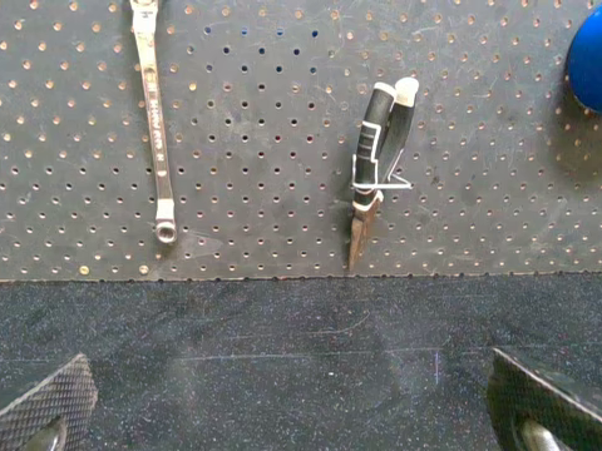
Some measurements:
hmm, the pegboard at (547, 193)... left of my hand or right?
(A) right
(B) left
(A) right
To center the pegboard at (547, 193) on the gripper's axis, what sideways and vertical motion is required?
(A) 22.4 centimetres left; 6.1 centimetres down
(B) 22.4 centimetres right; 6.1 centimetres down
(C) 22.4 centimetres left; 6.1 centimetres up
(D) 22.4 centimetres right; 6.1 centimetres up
(B) 22.4 centimetres right; 6.1 centimetres down
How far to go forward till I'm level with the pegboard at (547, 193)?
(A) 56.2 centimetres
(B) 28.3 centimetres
(B) 28.3 centimetres
